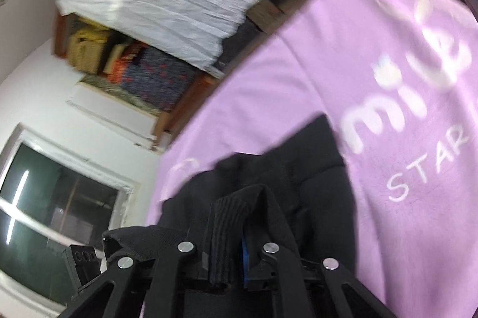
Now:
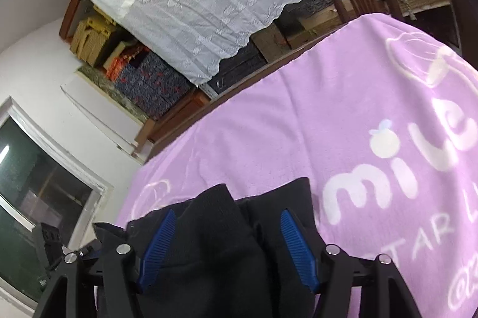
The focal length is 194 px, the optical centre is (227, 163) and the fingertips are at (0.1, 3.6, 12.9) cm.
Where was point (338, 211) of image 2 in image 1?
[359, 140]
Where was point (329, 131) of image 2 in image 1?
[336, 75]
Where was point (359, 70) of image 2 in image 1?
[353, 19]
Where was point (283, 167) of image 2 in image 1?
[300, 115]
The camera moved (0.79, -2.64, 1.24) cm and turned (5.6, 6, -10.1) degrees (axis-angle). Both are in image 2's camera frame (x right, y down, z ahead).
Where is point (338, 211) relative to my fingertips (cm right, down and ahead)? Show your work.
Same point in image 1: (359, 140)
Lens distortion: too large to triangulate
Depth ~ 13.9 cm
Right of the camera ~ 9.3 cm
Down from the camera ~ 4.0 cm
From the fingertips = (right, down, depth) - fingertips = (9.3, 4.0, 13.9) - (0.1, 3.6, 12.9) = (9.2, 0.4, 1.0) cm
Would closing now pinch that exact spot? no
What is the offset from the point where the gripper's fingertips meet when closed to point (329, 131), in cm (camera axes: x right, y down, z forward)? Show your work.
Same point in image 1: (336, 75)
Lens distortion: too large to triangulate
Depth ~ 19.2 cm
Right of the camera ~ 11.3 cm
Down from the camera ~ -3.5 cm
From the fingertips = (right, down, depth) - fingertips = (11.3, -3.5, 19.2) - (0.1, 3.6, 12.9) = (11.2, -7.1, 6.3) cm
Would closing now pinch that exact spot? no
